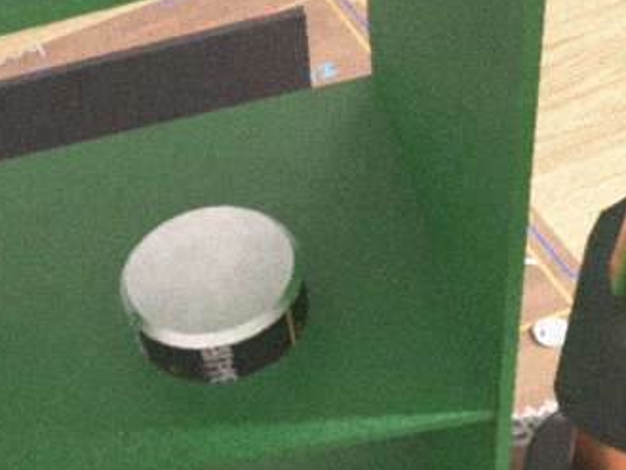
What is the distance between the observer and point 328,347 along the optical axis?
466 mm

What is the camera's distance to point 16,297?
506 millimetres

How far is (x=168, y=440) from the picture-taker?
43.9 cm

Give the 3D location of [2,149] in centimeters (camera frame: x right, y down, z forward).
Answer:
(-24.2, -6.9, 77.3)

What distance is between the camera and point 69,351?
47.9 cm

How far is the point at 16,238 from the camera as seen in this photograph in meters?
0.536

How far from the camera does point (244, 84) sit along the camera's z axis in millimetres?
775

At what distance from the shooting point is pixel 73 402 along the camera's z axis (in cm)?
45.8

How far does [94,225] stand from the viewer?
53.6cm

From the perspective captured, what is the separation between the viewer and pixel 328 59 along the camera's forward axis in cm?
99.7
